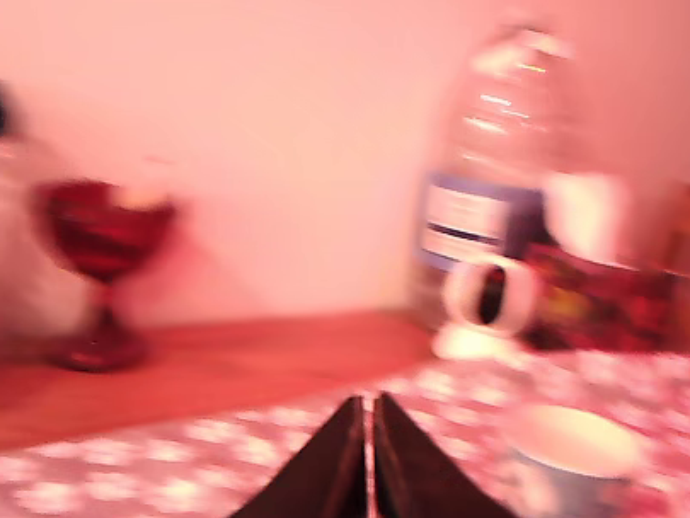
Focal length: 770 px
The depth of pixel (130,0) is 66.6 centimetres.
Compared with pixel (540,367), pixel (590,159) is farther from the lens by 29.7 centimetres.
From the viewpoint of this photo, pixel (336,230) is 83.9 centimetres away.
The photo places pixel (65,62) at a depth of 65.5 centimetres.
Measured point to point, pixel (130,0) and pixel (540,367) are 48.4 centimetres apart.
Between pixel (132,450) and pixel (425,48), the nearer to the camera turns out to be pixel (132,450).
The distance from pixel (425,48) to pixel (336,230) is 21.8 centimetres.
